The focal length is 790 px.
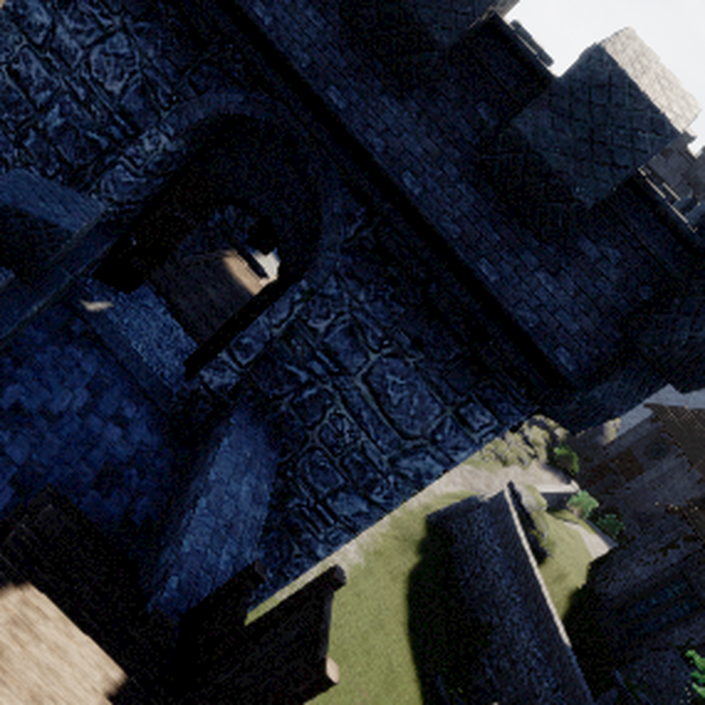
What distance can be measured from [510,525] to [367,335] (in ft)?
97.3

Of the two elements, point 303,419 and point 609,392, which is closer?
point 609,392

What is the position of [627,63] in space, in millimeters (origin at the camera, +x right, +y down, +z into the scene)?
(2996, -3231, 9521)

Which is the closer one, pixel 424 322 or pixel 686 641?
pixel 424 322

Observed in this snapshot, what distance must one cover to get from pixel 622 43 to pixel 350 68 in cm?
317

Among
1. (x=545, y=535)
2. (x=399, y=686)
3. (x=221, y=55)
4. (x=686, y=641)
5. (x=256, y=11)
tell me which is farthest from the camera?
(x=545, y=535)

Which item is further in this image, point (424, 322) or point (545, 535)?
point (545, 535)

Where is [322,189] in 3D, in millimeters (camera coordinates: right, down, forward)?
(-472, -2265, 11160)

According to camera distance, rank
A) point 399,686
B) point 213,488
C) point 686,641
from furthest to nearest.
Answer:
point 686,641, point 399,686, point 213,488

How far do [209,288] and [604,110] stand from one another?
920cm

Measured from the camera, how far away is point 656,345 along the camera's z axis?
9.89 metres

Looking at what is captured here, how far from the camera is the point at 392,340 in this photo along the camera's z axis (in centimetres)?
1146

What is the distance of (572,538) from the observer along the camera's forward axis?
45035 millimetres

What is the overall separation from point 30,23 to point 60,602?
31.4ft

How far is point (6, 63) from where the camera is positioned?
1186cm

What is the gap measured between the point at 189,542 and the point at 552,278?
18.2 feet

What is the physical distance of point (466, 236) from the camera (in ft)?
34.5

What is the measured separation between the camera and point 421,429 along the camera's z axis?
1163cm

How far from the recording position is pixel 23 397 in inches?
378

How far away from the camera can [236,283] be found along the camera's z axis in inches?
702

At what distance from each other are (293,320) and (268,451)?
1.97 m

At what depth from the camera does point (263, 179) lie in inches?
496

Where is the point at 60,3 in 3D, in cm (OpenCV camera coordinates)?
(-439, -521, 1149)
